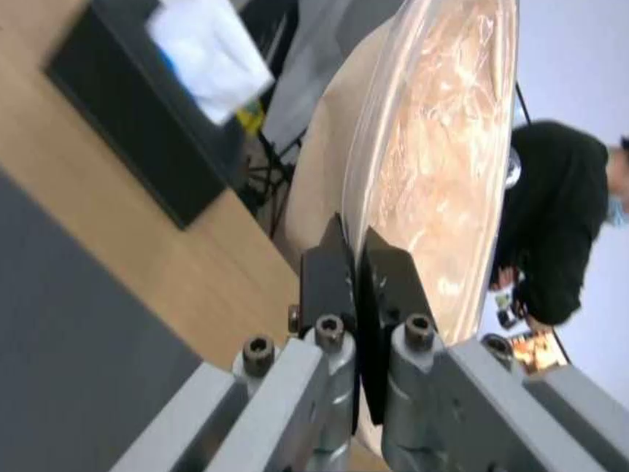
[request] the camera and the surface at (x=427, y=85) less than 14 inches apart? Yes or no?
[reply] yes
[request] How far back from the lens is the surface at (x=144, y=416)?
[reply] 12.2 inches
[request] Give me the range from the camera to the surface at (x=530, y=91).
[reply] 96.6 inches
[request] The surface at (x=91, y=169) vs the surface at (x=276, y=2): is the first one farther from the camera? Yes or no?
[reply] no
